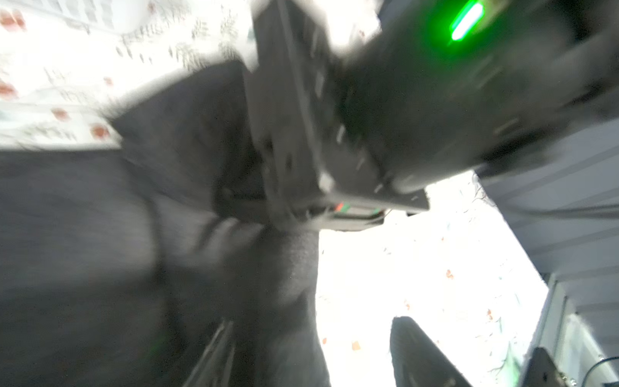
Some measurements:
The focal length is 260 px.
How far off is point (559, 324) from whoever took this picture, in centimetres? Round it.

Approx. 43cm.

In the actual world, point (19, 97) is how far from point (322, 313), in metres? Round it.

Approx. 0.27m.

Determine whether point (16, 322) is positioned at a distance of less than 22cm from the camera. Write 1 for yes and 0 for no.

1

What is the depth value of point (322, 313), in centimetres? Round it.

Approx. 22cm.

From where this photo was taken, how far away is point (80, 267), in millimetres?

Approx. 150mm.

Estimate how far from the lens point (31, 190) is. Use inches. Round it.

Approx. 6in.

